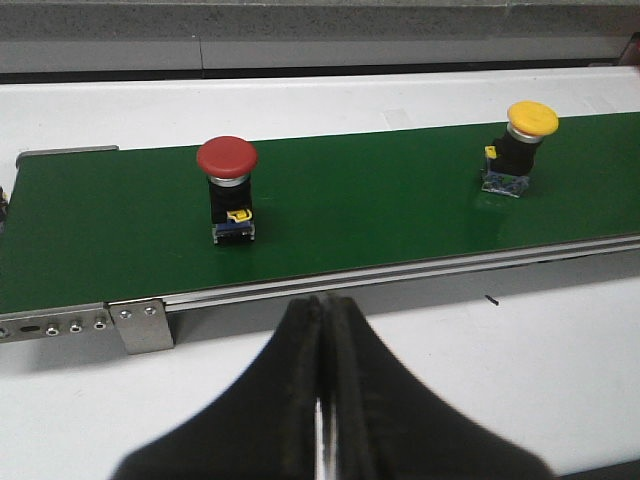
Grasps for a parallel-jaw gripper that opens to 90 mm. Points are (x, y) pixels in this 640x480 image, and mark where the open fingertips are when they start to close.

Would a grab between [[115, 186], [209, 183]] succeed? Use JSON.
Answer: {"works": false, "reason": "finger_hits_object"}

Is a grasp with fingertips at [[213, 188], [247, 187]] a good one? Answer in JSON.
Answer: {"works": false, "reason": "too_narrow"}

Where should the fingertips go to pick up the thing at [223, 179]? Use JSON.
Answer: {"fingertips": [[184, 190], [274, 185]]}

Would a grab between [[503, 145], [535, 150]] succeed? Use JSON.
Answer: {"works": false, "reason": "too_narrow"}

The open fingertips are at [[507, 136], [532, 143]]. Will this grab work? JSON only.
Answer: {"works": false, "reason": "too_narrow"}

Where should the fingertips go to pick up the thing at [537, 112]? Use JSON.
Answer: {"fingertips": [[482, 131], [555, 160]]}

